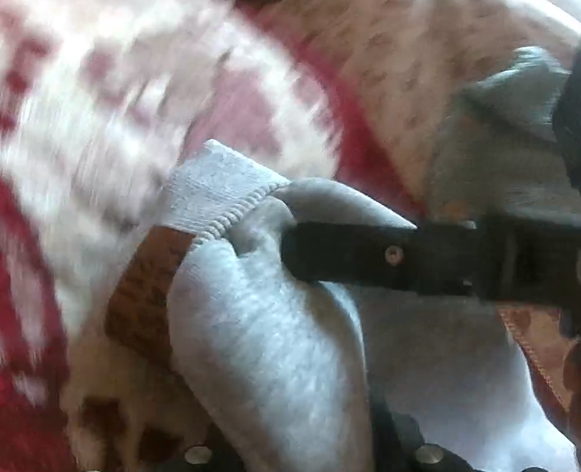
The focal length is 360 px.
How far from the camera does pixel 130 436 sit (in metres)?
0.121

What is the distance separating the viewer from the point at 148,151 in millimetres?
200

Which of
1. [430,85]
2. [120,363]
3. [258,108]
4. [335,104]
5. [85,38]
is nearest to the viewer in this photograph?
[120,363]

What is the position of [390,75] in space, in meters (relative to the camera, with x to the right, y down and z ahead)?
(0.141, -0.241, 0.484)

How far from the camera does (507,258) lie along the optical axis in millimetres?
65

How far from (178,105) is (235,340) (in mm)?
186

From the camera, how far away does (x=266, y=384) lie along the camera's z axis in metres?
0.087

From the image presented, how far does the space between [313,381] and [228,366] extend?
0.024 m

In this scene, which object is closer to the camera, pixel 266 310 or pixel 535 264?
pixel 535 264

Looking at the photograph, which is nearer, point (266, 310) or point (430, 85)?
point (266, 310)

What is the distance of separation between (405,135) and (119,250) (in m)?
0.394

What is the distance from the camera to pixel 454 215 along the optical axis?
407 mm

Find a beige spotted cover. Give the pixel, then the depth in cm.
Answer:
[376, 36], 50.5 cm

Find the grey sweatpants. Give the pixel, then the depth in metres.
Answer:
(275,330), 0.098 metres

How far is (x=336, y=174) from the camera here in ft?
1.263

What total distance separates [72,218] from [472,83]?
49.4 centimetres

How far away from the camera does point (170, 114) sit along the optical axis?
0.217 m

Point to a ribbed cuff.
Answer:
(216, 195)

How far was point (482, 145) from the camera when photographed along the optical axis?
41.7cm

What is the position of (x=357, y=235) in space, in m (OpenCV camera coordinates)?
(0.019, 0.000, 0.102)
